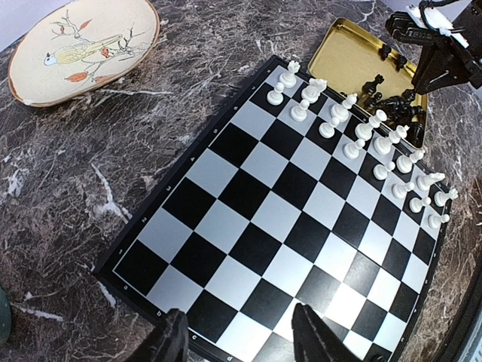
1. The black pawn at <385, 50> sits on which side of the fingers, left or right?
Right!
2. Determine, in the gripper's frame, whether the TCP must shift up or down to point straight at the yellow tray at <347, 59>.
Shift up.
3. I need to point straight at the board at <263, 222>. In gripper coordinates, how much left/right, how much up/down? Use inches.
Move the gripper 0.8 in right and 1.0 in down.
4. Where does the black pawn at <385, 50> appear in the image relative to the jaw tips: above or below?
In the image, the black pawn at <385, 50> is above the jaw tips.
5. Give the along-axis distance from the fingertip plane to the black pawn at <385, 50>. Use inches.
About 12.2 in.
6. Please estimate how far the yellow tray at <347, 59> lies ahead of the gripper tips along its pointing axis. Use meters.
Roughly 0.284 m.
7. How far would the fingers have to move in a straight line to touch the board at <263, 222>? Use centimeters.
It measures 11.4 cm.
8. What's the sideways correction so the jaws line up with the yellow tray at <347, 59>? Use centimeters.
15.0 cm right, more or less.
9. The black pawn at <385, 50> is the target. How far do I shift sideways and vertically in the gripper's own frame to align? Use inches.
You'd move 9.0 in right and 5.6 in up.
